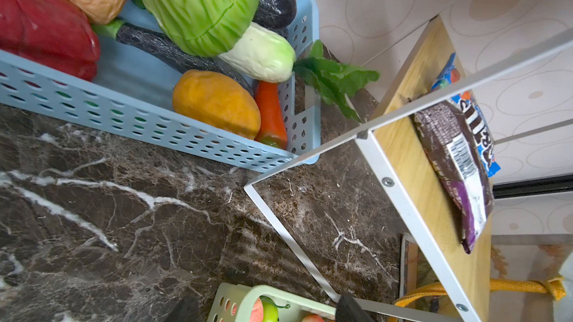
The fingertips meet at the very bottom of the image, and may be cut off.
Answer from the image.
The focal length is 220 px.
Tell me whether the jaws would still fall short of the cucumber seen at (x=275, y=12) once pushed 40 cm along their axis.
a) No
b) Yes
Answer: a)
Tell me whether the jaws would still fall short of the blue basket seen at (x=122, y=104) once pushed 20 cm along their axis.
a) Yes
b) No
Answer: b)
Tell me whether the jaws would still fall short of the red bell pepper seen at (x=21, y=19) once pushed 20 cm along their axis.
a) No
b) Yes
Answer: a)
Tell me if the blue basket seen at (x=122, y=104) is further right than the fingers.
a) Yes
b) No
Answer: b)
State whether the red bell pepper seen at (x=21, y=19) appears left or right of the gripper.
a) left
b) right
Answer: a)
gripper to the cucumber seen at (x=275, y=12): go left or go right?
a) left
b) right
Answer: b)
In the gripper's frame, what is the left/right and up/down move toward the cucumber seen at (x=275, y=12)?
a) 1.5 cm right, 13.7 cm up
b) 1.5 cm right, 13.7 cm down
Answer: a)
